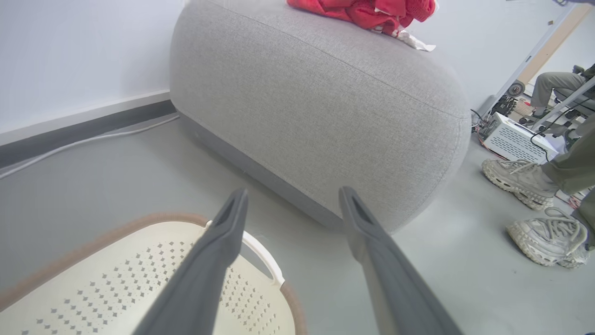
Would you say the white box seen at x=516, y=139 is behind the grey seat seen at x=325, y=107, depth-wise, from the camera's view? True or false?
true
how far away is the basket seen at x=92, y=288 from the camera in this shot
23.9 cm
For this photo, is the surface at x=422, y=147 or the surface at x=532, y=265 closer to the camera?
the surface at x=422, y=147
